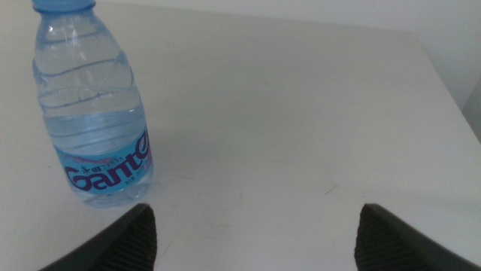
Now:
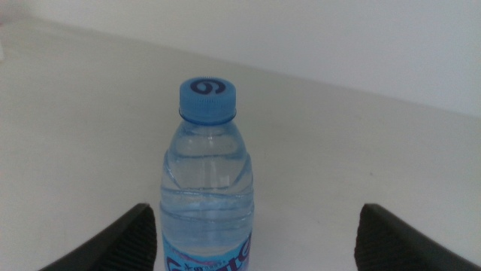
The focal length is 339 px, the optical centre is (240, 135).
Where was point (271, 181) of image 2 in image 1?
[172, 101]
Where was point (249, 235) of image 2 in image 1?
[143, 131]
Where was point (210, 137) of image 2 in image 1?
[72, 25]
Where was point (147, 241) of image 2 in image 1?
on the gripper
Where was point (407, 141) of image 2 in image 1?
[295, 53]
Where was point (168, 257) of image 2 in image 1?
[66, 167]
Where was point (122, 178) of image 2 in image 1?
[14, 120]
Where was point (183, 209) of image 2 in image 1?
[63, 109]
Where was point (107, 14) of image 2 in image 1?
out of view
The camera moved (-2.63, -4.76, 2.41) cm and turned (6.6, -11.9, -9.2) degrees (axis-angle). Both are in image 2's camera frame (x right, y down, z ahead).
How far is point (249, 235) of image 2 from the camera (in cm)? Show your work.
In image 1: (143, 131)
Lens distortion: small
With the camera's turn undone = (143, 131) rotated by (-6.6, 11.9, 9.2) degrees = (214, 160)
Parallax in y = 160 - 235 = -75 px
Pixels from centre = 160 - 135 = 25 px
Depth = (focal length * move down - pixels from centre * move ahead) / parallax = (339 * (-4.76) - 25 * 2.41) / (-75) = (-1613.64 - 60.25) / (-75) = -1673.89 / (-75) = 22.3 cm
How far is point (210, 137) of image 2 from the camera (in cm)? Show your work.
In image 1: (72, 25)
Lens distortion: small
With the camera's turn undone = (72, 25) rotated by (-6.6, 11.9, 9.2) degrees = (170, 55)
Parallax in y = 55 - 137 = -82 px
Pixels from centre = 55 - 135 = -80 px
Depth = (focal length * move down - pixels from centre * move ahead) / parallax = (339 * (-4.76) - (-80) * 2.41) / (-82) = (-1613.64 - (-192.8)) / (-82) = -1420.84 / (-82) = 17.3 cm
